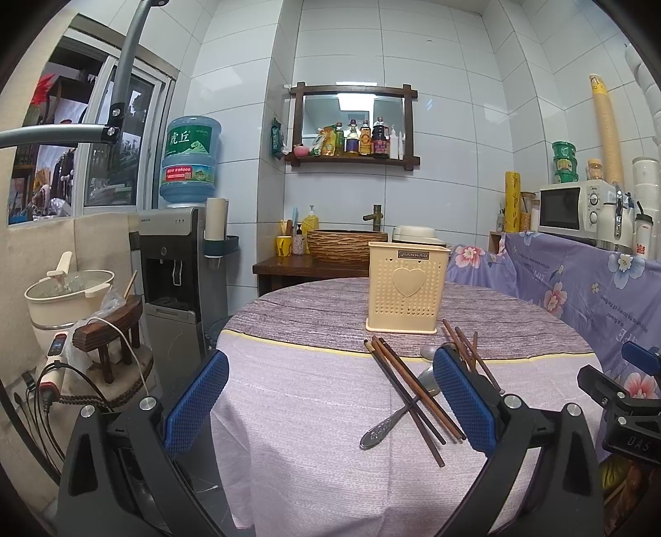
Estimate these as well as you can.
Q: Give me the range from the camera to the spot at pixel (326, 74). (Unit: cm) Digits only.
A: 124.2
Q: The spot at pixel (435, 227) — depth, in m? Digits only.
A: 1.390
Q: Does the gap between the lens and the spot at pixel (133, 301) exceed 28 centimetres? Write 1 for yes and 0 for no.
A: 1
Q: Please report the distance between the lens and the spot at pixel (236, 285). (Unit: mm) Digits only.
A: 1160
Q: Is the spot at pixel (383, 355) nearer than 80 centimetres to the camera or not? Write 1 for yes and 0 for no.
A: 1
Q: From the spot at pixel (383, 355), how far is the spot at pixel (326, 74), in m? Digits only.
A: 1.674
